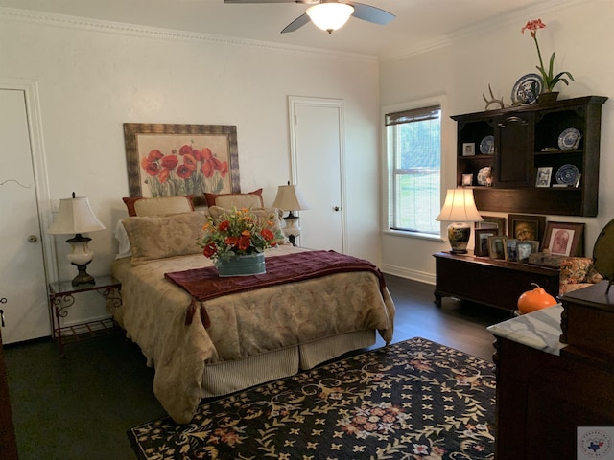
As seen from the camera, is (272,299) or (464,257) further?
(464,257)

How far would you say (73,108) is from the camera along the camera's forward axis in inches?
155

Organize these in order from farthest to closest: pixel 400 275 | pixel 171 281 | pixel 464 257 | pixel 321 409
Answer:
pixel 400 275
pixel 464 257
pixel 171 281
pixel 321 409

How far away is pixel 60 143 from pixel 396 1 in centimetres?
313

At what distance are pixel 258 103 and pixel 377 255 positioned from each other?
100 inches

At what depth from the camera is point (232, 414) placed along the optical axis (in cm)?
256

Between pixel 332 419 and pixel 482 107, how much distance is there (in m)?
3.50

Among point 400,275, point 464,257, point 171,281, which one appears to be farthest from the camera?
point 400,275

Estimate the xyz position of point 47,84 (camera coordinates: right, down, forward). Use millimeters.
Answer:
(-2218, -1242, 3809)

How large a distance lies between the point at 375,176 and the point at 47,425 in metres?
4.50

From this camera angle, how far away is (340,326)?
3186 millimetres

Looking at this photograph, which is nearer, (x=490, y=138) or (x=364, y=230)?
(x=490, y=138)

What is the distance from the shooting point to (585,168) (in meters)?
3.58

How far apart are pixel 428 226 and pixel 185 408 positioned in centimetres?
377

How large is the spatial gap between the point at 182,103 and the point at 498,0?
9.96 feet

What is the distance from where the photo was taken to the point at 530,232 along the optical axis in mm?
4152

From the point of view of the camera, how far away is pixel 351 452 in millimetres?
2170

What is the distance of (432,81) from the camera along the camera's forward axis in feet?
16.6

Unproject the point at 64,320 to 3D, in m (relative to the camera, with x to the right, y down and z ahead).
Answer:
(-2.18, 0.81, 4.00)

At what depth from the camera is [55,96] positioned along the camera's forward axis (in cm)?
385

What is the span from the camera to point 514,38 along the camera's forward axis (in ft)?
13.8

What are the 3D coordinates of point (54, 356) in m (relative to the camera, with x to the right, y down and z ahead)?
(-2.02, 1.01, 3.57)

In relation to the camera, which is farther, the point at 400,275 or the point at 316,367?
the point at 400,275
